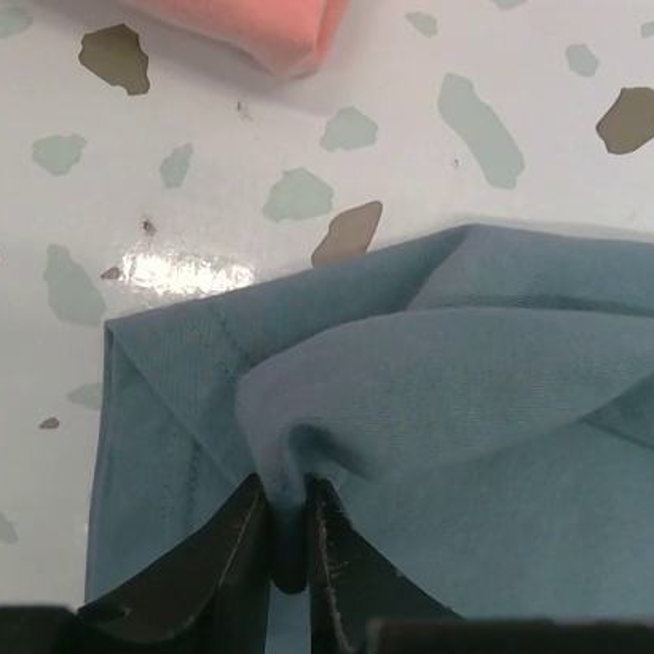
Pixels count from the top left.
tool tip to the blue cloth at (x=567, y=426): 71 millimetres
